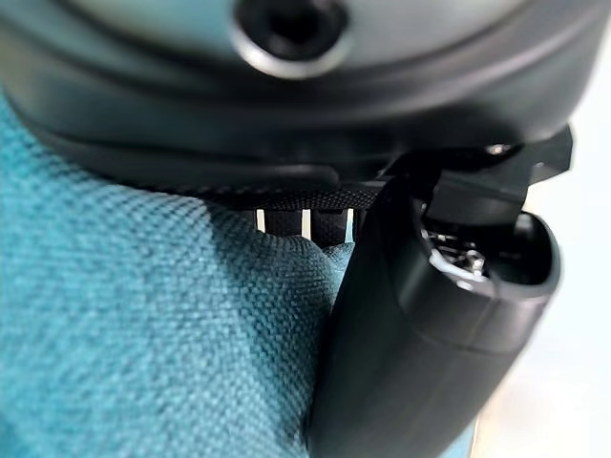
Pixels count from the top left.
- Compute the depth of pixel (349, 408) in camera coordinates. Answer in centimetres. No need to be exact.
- About 8 centimetres.
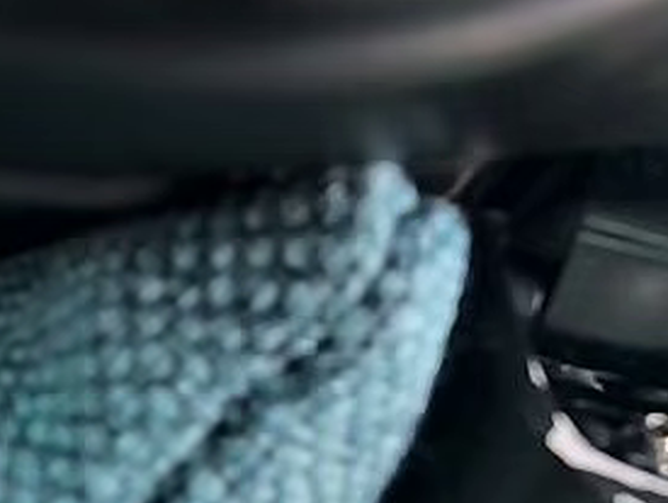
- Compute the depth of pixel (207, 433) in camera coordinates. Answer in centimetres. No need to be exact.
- About 6 centimetres.
